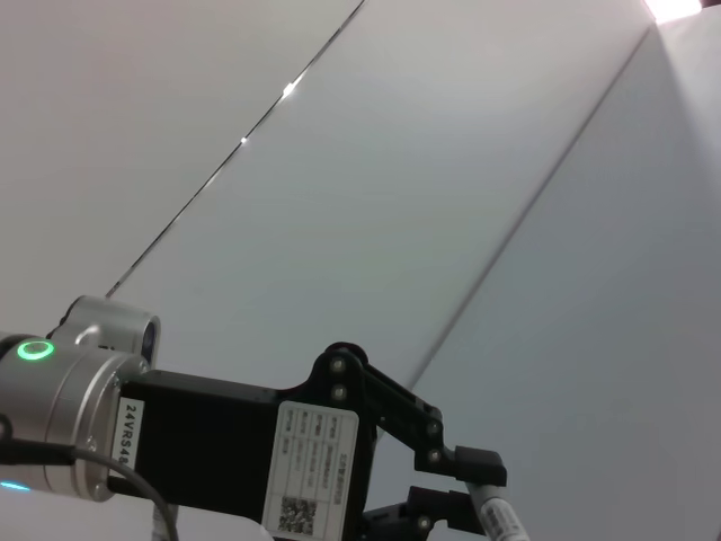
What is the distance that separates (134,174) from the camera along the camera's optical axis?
711mm

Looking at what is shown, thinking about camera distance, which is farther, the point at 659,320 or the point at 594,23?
the point at 594,23

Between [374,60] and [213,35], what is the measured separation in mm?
194

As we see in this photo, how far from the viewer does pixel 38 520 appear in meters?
0.679

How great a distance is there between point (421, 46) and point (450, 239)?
24.3 centimetres

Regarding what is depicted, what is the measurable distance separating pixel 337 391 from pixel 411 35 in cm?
69.0

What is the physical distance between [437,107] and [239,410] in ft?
2.227

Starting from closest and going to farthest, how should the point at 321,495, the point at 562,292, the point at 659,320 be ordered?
the point at 321,495 → the point at 659,320 → the point at 562,292

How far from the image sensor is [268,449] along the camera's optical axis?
0.253m

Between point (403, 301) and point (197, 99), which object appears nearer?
point (197, 99)

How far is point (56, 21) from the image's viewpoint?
2.218ft

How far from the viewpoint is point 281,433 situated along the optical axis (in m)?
0.252

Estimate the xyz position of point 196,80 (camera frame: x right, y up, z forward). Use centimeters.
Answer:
(-18.4, 20.6, 73.8)

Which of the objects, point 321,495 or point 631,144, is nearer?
point 321,495

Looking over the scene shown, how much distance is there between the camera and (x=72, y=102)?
0.684 m

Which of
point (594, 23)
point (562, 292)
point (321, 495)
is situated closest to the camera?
point (321, 495)

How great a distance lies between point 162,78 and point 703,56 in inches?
26.89

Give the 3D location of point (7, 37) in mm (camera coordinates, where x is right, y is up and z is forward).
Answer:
(-344, 224, 656)

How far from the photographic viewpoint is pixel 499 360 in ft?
2.584

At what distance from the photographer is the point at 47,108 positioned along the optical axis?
67.3 centimetres

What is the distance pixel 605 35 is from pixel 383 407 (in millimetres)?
888

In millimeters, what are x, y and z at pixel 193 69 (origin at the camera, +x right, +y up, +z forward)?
(-187, 217, 736)

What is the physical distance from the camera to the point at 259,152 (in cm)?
77.0
